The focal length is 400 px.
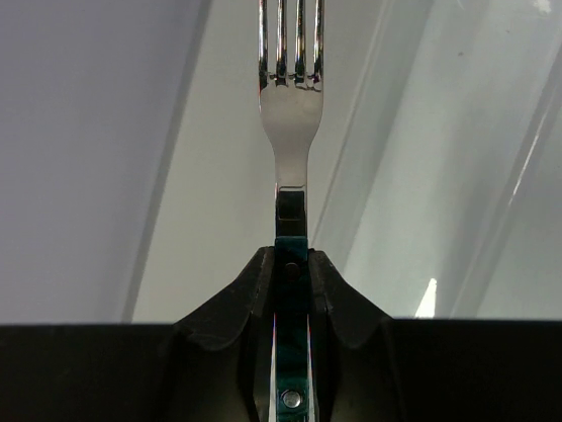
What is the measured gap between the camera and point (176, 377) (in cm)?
4.2

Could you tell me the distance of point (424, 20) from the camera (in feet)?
0.744

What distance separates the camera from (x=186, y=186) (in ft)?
1.163

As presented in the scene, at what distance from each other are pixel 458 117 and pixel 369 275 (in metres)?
0.105

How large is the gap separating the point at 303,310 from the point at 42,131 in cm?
27.6

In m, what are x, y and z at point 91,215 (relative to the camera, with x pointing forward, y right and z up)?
(0.358, -0.169, -0.004)

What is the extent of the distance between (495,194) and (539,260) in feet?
0.126

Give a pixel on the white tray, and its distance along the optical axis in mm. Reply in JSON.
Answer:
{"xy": [446, 156], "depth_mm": 218}

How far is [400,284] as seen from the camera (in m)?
0.231

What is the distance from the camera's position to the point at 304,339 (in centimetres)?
12.0

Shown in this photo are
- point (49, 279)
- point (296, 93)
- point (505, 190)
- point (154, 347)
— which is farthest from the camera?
point (49, 279)

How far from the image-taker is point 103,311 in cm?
40.6

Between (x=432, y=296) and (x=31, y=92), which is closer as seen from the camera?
(x=432, y=296)

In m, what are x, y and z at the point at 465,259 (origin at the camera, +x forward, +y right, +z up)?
(0.212, 0.100, -0.026)

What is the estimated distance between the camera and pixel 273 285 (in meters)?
0.124

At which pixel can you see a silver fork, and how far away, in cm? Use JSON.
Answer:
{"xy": [291, 104], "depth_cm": 14.1}

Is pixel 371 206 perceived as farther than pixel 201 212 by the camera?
No

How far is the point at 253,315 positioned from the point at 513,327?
0.060m

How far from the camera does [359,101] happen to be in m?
0.254
